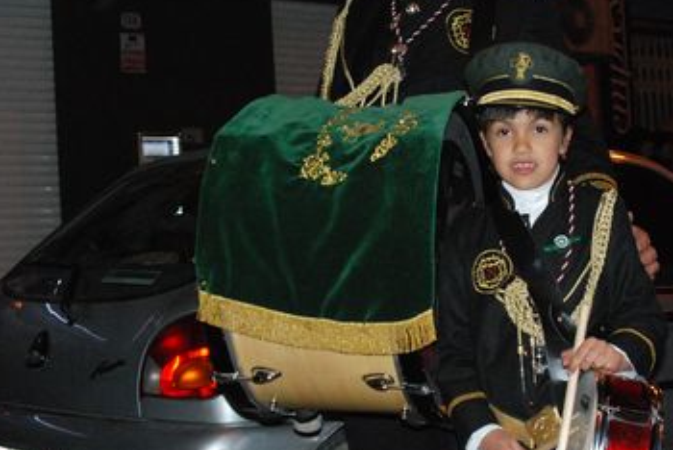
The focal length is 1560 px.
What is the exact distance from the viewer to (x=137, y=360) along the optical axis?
5219mm

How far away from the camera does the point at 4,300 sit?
5867mm

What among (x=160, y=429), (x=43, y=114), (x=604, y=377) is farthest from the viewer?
(x=43, y=114)

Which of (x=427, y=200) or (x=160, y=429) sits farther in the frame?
(x=160, y=429)

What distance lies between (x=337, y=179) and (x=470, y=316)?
424 mm

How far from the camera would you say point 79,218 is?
240 inches

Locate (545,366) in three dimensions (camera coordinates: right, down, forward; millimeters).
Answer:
(455, 309, 3376)

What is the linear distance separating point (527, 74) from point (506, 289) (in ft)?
1.56

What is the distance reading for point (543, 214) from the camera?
11.4 feet

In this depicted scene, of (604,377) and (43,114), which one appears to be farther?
(43,114)

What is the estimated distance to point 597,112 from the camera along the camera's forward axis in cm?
1713

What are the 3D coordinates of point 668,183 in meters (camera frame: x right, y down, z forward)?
(1.46, -0.18, 6.79)

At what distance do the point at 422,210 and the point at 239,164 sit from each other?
19.0 inches

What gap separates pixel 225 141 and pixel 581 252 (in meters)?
0.86

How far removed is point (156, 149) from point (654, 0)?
297 inches

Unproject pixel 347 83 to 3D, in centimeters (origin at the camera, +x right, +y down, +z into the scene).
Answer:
(3, -36, 397)

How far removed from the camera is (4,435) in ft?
18.5

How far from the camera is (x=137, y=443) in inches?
203

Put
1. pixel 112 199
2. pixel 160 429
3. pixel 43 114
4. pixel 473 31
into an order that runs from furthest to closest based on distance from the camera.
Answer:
pixel 43 114 > pixel 112 199 > pixel 160 429 > pixel 473 31

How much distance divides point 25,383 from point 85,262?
1.57ft

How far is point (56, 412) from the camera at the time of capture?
18.0ft

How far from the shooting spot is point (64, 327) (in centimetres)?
550

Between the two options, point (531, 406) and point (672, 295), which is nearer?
point (531, 406)
